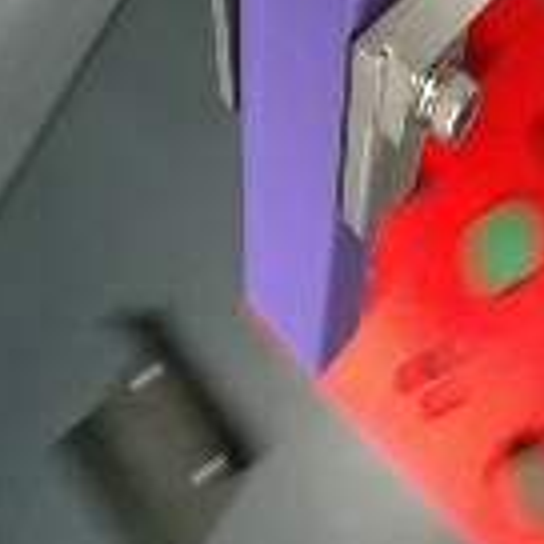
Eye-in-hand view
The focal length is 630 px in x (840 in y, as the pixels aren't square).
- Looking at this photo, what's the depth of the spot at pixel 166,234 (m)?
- 0.509 m
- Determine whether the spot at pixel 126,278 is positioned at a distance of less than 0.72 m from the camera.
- Yes
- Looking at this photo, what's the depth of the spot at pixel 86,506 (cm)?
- 51.9 cm
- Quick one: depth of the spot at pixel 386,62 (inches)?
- 4.3 in
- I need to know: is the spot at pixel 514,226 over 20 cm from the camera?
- Yes
